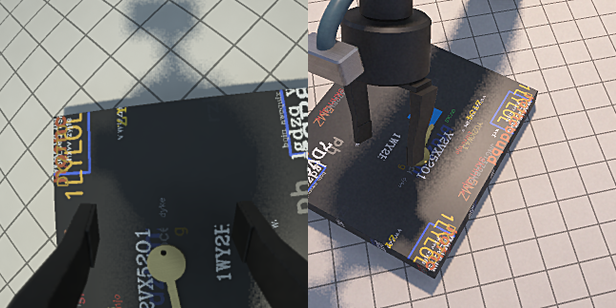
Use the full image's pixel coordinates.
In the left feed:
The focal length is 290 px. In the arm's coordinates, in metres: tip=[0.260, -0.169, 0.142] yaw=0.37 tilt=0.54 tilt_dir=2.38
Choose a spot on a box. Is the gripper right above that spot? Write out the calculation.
Box: pixel (191, 206)
Spot straight below the gripper: (183, 212)
Offset right in the picture ≈ 0.006 m
Offset up in the picture ≈ 0.003 m
Picture right, in the arm's axes = (cos(yaw), sin(yaw)) = (cos(0.37), sin(0.37)) = (0.932, 0.362)
Picture up, in the arm's axes = (-sin(yaw), cos(yaw)) = (-0.362, 0.932)
Move = offset right × picture right + offset up × picture up = 0.006 × (0.932, 0.362) + 0.003 × (-0.362, 0.932) = (0.005, 0.005) m
New position = tip + move = (0.260, -0.169) + (0.005, 0.005) = (0.265, -0.164) m
Length of the move = √(0.005² + 0.005²) = 0.007 m
Lined up (within 0.02 m)? 0.007 < 0.02, so yes
